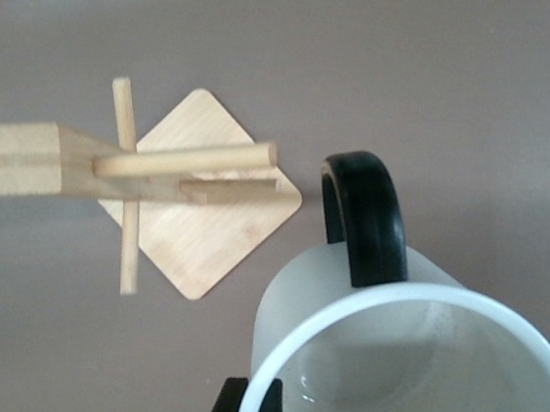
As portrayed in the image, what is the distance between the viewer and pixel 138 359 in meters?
0.512

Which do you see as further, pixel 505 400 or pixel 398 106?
pixel 398 106

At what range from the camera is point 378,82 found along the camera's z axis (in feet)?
1.673

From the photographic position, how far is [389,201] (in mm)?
123

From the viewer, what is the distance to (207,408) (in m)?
0.509

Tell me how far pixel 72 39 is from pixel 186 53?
0.121m

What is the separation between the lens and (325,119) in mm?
511

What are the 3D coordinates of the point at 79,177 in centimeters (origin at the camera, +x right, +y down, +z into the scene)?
(-7.6, -1.1, 19.0)

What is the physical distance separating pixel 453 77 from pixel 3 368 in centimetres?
57.0

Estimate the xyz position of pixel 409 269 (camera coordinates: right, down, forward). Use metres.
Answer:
(0.037, 0.017, 0.133)

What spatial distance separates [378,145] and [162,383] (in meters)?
0.341

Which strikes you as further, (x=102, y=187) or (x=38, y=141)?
(x=102, y=187)

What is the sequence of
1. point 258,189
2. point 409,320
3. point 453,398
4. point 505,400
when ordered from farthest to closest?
point 258,189, point 409,320, point 453,398, point 505,400

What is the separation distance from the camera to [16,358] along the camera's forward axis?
20.28 inches

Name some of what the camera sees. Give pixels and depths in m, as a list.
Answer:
- rack (140, 163): 0.198 m

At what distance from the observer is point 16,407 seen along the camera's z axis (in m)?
0.514

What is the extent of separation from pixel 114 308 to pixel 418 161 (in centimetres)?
35.6

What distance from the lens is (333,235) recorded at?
0.181 metres
